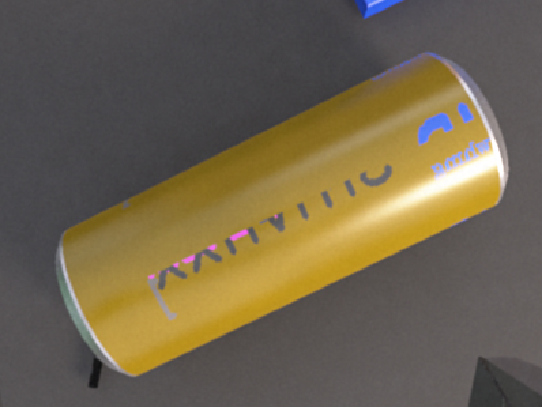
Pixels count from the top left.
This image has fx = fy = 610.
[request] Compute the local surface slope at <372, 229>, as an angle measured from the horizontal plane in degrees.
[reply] 37
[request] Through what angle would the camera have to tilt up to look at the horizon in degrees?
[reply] 86
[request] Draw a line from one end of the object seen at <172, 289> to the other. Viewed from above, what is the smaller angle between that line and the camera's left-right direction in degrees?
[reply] 26
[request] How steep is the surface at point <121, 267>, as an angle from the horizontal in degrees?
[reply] 12
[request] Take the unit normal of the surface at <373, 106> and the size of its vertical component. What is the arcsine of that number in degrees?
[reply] 54
